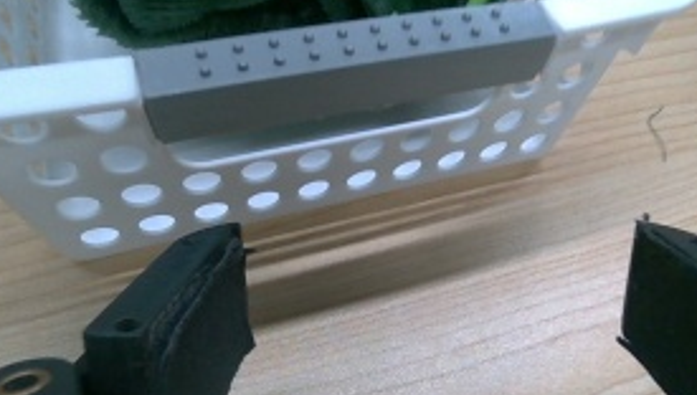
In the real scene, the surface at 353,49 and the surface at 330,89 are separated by 0.8 cm, point to point.
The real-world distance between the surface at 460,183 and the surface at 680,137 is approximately 8.9 cm.
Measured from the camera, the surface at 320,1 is 16.2 cm away.
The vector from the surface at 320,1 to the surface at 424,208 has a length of 6.9 cm.
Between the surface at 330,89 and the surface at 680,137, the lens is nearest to the surface at 330,89.
